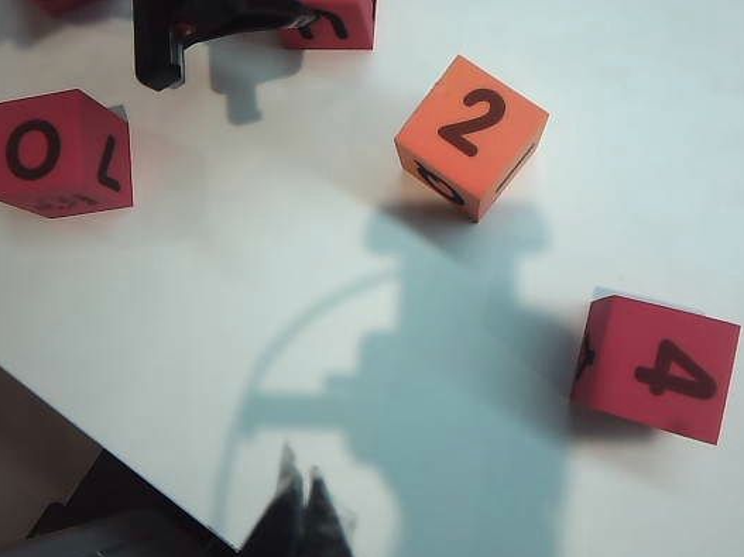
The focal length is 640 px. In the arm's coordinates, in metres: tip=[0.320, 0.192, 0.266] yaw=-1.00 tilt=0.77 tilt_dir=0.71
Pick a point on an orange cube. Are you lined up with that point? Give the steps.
Orange cube: at (466, 140)
Going straight down, the gripper lands at: (414, 416)
Gap right in the image ≈ 0.028 m
Gap up in the image ≈ 0.126 m
Image right, in the arm's axes = (cos(yaw), sin(yaw)) = (cos(-1.00), sin(-1.00)) = (0.540, -0.841)
Image up, in the arm's axes = (-sin(yaw), cos(yaw)) = (0.841, 0.540)
Move = gap right · image right + gap up · image up = 0.028 · (0.540, -0.841) + 0.126 · (0.841, 0.540) = (0.121, 0.044) m
New position = tip + move = (0.320, 0.192) + (0.121, 0.044) = (0.441, 0.236) m
Length of the move = √(0.121² + 0.044²) = 0.129 m
Lined up (within 0.02 m)? 0.129 ≥ 0.02, so no
